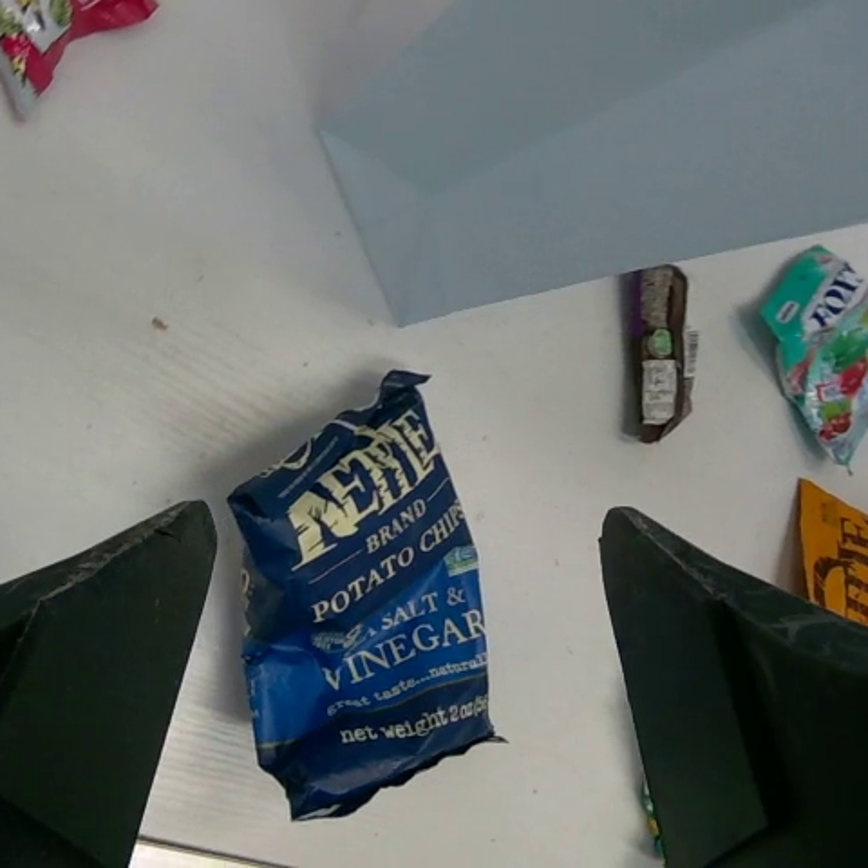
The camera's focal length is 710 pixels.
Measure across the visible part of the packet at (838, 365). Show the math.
Actual size: about 15.9 cm
Endpoints: (807, 252), (860, 440)
Size in the image = sqrt((860 - 807)^2 + (440 - 252)^2) = 195 px
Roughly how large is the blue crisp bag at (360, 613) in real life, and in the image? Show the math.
Actual size: about 16.3 cm
Endpoints: (341, 414), (378, 789)
Size in the image = sqrt((378 - 341)^2 + (789 - 414)^2) = 377 px
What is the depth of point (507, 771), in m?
0.42
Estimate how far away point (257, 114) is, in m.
0.34
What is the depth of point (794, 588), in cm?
57.0
